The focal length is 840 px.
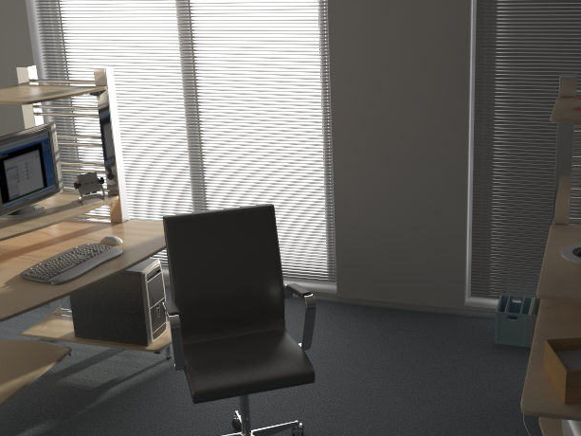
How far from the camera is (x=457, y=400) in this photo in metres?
4.06

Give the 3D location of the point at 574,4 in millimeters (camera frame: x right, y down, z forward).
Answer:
(1493, -1123, 4320)

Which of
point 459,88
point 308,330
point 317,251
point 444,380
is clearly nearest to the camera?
point 308,330

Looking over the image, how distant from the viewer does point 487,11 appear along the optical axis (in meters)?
4.49

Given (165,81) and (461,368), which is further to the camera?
(165,81)

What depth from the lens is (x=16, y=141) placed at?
13.6 ft

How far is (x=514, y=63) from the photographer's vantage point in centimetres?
452

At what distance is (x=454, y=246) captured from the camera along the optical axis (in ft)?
16.0

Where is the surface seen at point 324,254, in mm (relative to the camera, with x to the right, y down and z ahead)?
(216, 229, 5276)

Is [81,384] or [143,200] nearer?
[81,384]

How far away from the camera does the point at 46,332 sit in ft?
15.6

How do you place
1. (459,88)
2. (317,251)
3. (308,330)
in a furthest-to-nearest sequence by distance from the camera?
(317,251) > (459,88) > (308,330)

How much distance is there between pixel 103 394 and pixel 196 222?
1.23 meters

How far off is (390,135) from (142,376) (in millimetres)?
1915

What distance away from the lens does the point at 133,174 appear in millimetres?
5598

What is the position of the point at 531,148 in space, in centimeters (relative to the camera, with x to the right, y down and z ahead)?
(135, -39, 463)

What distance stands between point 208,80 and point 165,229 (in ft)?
5.92

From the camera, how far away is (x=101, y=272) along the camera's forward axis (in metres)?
3.92

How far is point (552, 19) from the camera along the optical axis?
4.38 meters

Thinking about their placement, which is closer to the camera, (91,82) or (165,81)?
(91,82)

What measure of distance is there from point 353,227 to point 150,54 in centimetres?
171

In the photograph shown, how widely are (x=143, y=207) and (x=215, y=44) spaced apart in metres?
1.24

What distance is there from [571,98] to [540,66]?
969 mm
